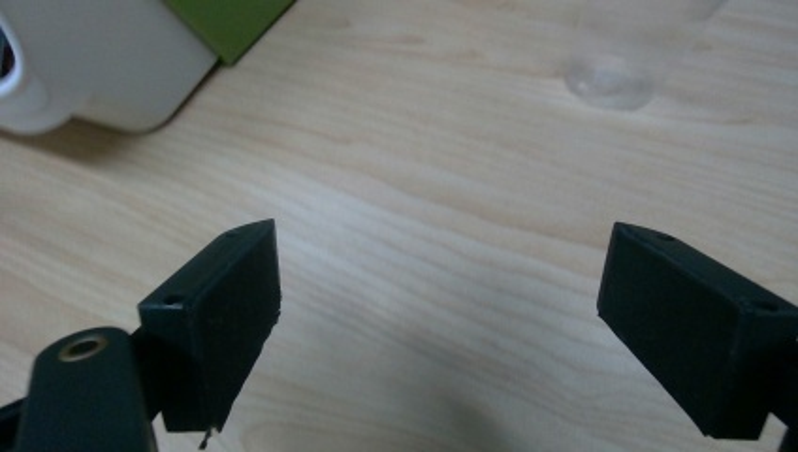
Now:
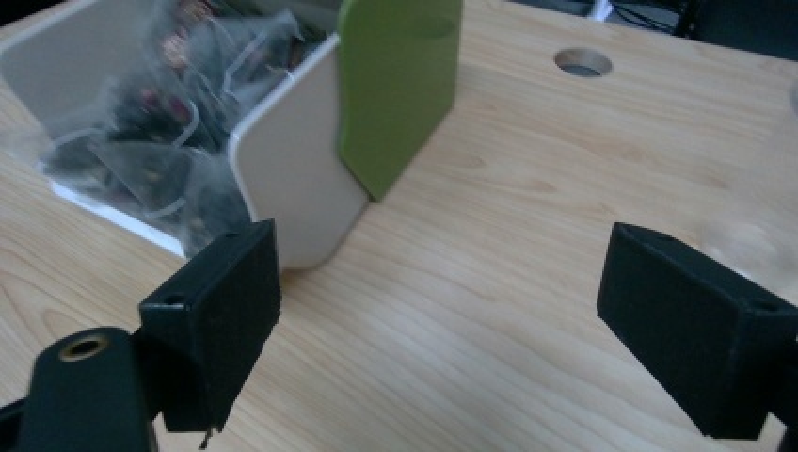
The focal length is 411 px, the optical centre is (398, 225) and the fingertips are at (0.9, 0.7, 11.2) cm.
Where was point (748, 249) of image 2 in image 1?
[609, 78]
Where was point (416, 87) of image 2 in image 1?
out of view
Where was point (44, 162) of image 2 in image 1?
out of view
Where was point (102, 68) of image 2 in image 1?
out of view
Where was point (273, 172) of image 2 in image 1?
out of view
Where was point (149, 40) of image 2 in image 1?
out of view
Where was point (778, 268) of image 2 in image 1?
[635, 90]
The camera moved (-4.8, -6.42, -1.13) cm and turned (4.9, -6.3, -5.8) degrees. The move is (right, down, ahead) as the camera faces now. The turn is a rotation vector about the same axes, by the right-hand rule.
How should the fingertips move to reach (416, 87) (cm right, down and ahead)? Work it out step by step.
Same point in image 1: out of view, so can't triangulate
Depth by eye ≈ 24.8 cm
Right of the camera = (x - centre x) × depth / focal length = (416 - 398) × 24.8 / 411 = 1.1 cm
Down from the camera = (y - centre y) × depth / focal length = (87 - 225) × 24.8 / 411 = -8.3 cm
Offset = (right, down, depth) - fingertips = (1.1, -8.3, 24.8) - (0.9, 0.7, 11.2) = (0.2, -9.0, 13.6) cm
Between the fingers? no
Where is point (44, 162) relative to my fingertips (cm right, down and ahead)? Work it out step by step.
Same point in image 1: out of view, so can't triangulate
Depth by eye ≈ 18.4 cm
Right of the camera ≈ -16.1 cm
Down from the camera ≈ -2.8 cm
Offset = (right, down, depth) - fingertips = (-16.1, -2.8, 18.4) - (0.9, 0.7, 11.2) = (-17.0, -3.5, 7.2) cm
Between the fingers? no
